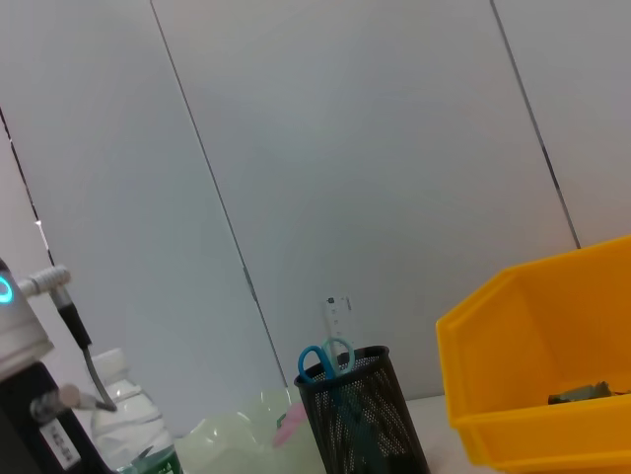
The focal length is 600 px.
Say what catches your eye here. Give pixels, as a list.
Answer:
- black mesh pen holder [360,420]

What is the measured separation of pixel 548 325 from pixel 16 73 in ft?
2.912

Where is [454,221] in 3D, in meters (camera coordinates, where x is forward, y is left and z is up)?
(0.629, -0.139, 0.017)

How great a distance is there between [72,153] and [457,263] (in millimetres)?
631

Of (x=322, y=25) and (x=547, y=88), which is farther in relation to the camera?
(x=322, y=25)

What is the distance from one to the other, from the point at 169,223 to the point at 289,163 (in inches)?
9.06

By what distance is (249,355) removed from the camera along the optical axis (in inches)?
32.11

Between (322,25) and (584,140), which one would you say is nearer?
(584,140)

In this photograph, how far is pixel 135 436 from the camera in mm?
481

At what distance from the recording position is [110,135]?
2.896ft

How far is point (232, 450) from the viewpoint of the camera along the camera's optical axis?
1.765ft

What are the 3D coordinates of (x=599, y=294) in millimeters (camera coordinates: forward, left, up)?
(531, -245, -50)

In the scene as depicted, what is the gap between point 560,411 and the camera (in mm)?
363

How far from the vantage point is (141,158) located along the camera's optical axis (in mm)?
857

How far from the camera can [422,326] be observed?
0.670 m

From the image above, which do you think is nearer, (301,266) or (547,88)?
(547,88)

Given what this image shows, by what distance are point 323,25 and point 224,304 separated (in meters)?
0.388

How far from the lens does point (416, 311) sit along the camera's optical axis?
2.200ft
